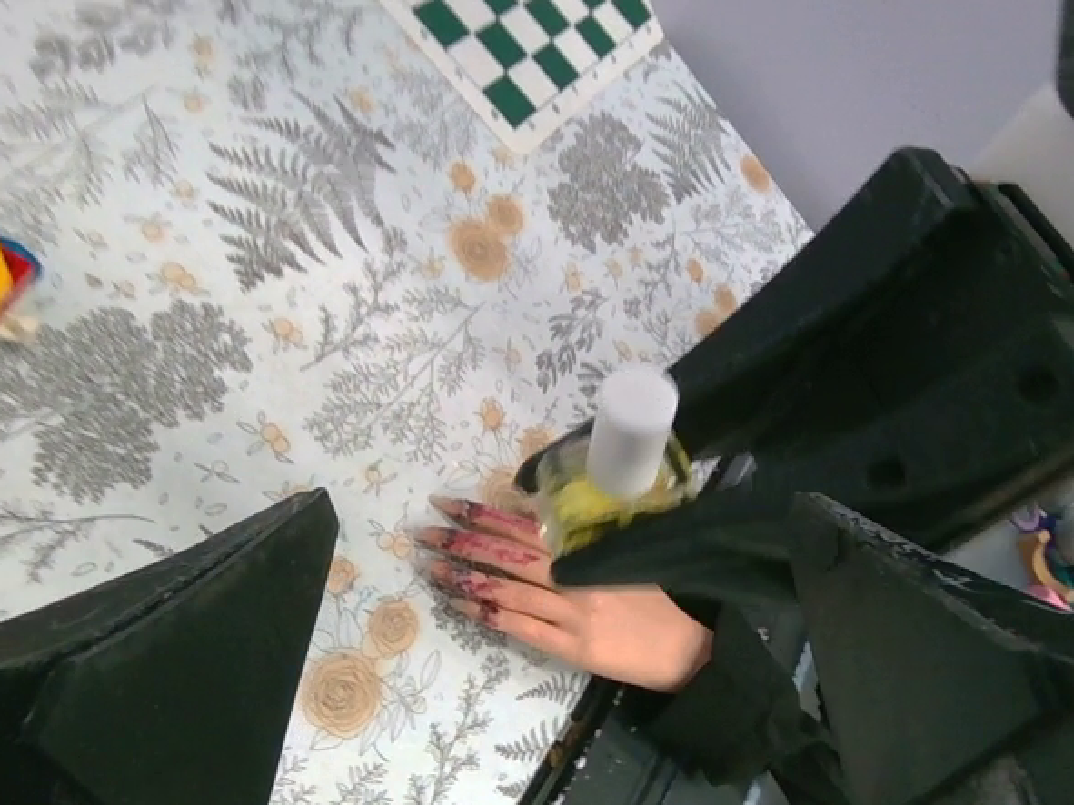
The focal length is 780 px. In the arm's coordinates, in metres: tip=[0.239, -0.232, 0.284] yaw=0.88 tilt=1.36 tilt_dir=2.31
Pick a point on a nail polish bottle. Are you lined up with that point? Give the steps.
Nail polish bottle: at (611, 477)
Going straight down, the gripper lands at: (211, 664)
Gap right in the image ≈ 0.019 m
Gap up in the image ≈ 0.012 m
Image right, in the arm's axes = (cos(yaw), sin(yaw)) = (cos(0.88), sin(0.88)) = (0.637, 0.771)
Image up, in the arm's axes = (-sin(yaw), cos(yaw)) = (-0.771, 0.637)
Move = gap right * image right + gap up * image up = 0.019 * (0.637, 0.771) + 0.012 * (-0.771, 0.637) = (0.003, 0.022) m
Goal = tip + move = (0.239, -0.232) + (0.003, 0.022) = (0.242, -0.210) m
Distance to move = sqrt(0.003^2 + 0.022^2) = 0.022 m
Lined up (within 0.02 m)? 0.022 >= 0.02, so no
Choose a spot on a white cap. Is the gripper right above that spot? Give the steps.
White cap: at (633, 402)
Going straight down, the gripper lands at: (211, 664)
Gap right in the image ≈ 0.010 m
Gap up in the image ≈ 0.020 m
Image right, in the arm's axes = (cos(yaw), sin(yaw)) = (cos(0.88), sin(0.88)) = (0.637, 0.771)
Image up, in the arm's axes = (-sin(yaw), cos(yaw)) = (-0.771, 0.637)
Move = gap right * image right + gap up * image up = 0.010 * (0.637, 0.771) + 0.020 * (-0.771, 0.637) = (-0.009, 0.020) m
Goal = tip + move = (0.239, -0.232) + (-0.009, 0.020) = (0.230, -0.212) m
Distance to move = sqrt((-0.009)^2 + 0.020^2) = 0.022 m
Lined up (within 0.02 m)? 0.022 >= 0.02, so no
